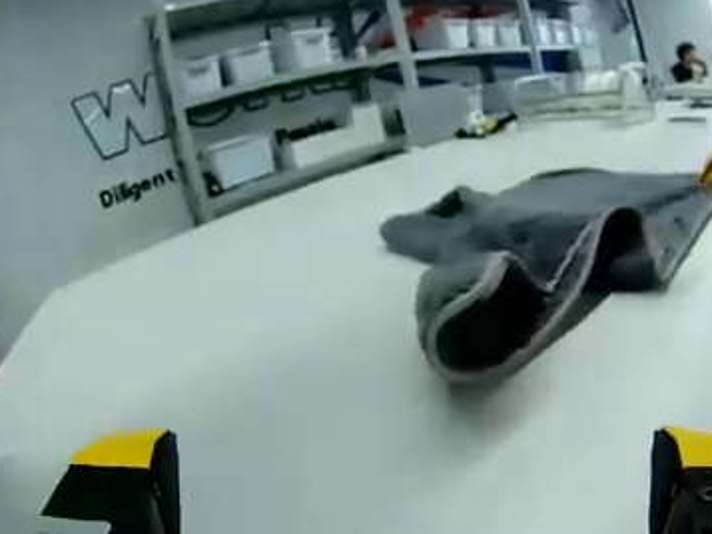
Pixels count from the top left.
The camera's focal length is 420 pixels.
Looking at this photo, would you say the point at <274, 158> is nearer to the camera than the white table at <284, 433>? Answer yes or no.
no

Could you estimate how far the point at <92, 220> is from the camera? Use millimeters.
2307 mm

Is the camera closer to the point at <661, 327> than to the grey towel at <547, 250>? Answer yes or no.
yes

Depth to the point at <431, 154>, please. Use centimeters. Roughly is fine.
123 cm

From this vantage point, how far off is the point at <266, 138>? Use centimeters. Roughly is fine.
249 cm

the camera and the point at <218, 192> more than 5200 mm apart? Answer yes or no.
no

